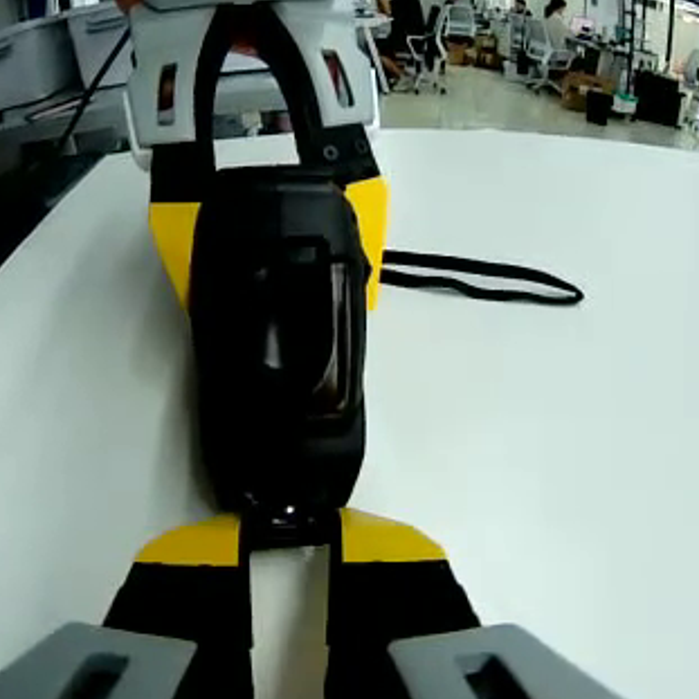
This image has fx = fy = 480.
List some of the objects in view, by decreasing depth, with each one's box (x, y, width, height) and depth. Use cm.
1. white office chair: [438, 4, 38, 36]; 504.8 cm
2. white office chair: [524, 18, 51, 76]; 416.1 cm
3. white office chair: [405, 9, 42, 85]; 411.0 cm
4. gray storage bin: [65, 2, 68, 86]; 100.5 cm

